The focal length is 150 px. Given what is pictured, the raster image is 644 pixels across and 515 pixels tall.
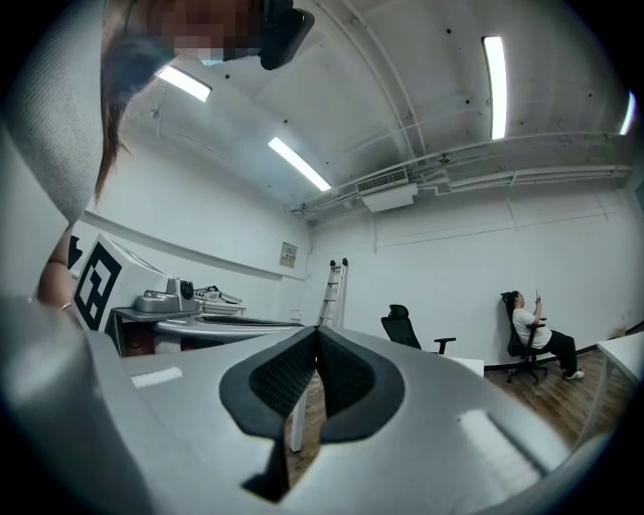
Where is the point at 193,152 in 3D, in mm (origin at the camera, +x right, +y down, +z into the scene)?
(-2162, -1697, 1865)

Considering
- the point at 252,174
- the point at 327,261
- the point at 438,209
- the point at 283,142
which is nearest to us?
the point at 283,142

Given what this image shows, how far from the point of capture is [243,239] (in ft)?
8.32

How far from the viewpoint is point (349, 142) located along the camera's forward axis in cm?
205.9

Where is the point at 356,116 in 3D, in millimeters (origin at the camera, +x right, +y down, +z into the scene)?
(498, -1858, 1647)

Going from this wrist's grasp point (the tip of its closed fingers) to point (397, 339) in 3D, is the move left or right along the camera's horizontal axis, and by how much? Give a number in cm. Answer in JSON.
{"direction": "right", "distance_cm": 77.7}

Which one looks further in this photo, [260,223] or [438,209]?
[260,223]

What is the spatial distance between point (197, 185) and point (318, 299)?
311.8cm

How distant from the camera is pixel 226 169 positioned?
2.35 m

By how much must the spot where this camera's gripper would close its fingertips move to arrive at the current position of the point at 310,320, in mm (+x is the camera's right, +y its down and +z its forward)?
(-209, 1439, 3016)

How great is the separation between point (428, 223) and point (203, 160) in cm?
402.1

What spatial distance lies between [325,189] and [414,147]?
1615 mm

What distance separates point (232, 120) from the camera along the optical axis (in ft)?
5.34

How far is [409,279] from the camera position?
224.0 centimetres

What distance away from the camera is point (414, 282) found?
2178 millimetres

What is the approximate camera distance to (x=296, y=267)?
11.254 feet

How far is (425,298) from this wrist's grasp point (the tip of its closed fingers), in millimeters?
2565

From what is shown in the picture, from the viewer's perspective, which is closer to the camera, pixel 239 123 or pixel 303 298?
pixel 239 123

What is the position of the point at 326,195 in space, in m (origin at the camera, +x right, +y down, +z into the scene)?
(0.129, -1.178, 3.083)

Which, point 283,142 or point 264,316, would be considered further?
point 264,316

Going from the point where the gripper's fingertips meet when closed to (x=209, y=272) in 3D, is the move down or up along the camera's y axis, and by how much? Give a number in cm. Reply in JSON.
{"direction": "down", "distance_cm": 27.0}

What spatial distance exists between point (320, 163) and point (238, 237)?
1953mm

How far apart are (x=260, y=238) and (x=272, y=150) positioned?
5.251ft

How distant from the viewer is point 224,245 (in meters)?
2.28

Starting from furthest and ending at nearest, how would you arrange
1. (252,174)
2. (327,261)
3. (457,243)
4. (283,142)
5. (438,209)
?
(327,261)
(252,174)
(438,209)
(457,243)
(283,142)

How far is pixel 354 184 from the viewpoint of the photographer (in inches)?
109.77

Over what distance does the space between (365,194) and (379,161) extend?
65.0cm
